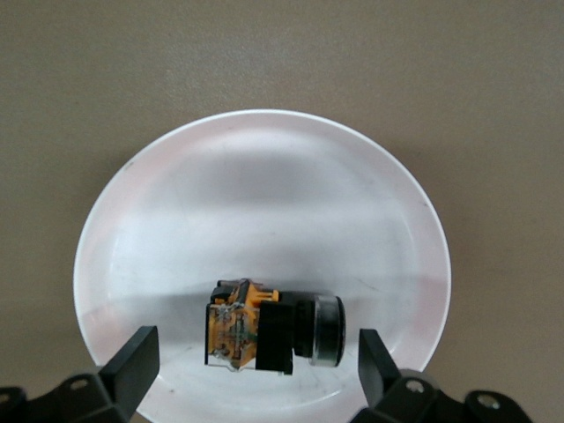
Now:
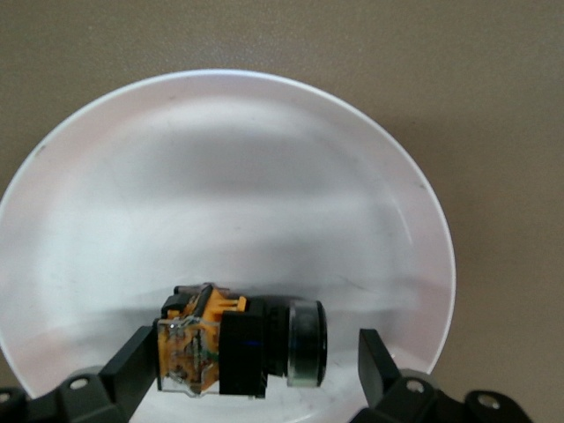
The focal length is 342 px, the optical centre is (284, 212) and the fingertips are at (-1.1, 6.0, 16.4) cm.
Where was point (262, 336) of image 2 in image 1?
[293, 321]
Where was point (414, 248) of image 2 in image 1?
[417, 255]
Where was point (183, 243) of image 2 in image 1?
[227, 244]
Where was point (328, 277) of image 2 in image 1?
[345, 276]
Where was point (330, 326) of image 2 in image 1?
[348, 317]
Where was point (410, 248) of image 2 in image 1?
[414, 255]
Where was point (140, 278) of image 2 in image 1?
[189, 271]
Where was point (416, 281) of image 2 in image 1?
[418, 282]
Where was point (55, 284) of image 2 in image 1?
[119, 274]
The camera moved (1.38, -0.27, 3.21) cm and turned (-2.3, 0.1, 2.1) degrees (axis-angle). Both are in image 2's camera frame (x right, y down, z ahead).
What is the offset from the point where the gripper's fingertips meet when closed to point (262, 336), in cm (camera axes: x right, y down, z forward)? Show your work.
Match in image 1: (293, 321)
Lens distortion: small
Without the rotation = (293, 321) rotated by (2.3, -0.1, -2.1) degrees = (296, 306)
Parallax in x = 296 - 262 = 34 px
Pixels from centre = 296 - 284 = 12 px
Depth = (focal length * move right - pixels from centre * move ahead) / parallax = (342 * 1.38 - 12 * 3.21) / 34 = (471.96 - 38.52) / 34 = 433.44 / 34 = 12.7 cm
Right of the camera = (x - centre x) * depth / focal length = (262 - 284) * 12.7 / 342 = -0.8 cm
Down from the camera = (y - centre y) * depth / focal length = (336 - 212) * 12.7 / 342 = 4.6 cm
Offset = (right, down, depth) - fingertips = (-0.8, 4.6, 12.7) - (-1.1, 6.0, 16.4) = (0.3, -1.4, -3.7) cm
Between the fingers? maybe
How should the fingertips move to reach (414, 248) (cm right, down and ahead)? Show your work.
Match in image 1: (417, 255)
Lens distortion: small
Without the rotation = (417, 255) rotated by (2.3, -0.1, -2.1) degrees = (417, 236)
Parallax in y = 236 - 248 = -12 px
Pixels from centre = 236 - 212 = 24 px
Depth = (focal length * move down - pixels from centre * move ahead) / parallax = (342 * (-0.27) - 24 * 3.21) / (-12) = (-92.34 - 77.04) / (-12) = -169.38 / (-12) = 14.1 cm
Right of the camera = (x - centre x) * depth / focal length = (414 - 284) * 14.1 / 342 = 5.4 cm
Down from the camera = (y - centre y) * depth / focal length = (248 - 212) * 14.1 / 342 = 1.5 cm
Offset = (right, down, depth) - fingertips = (5.4, 1.5, 14.1) - (-1.1, 6.0, 16.4) = (6.5, -4.5, -2.3) cm
Between the fingers? no
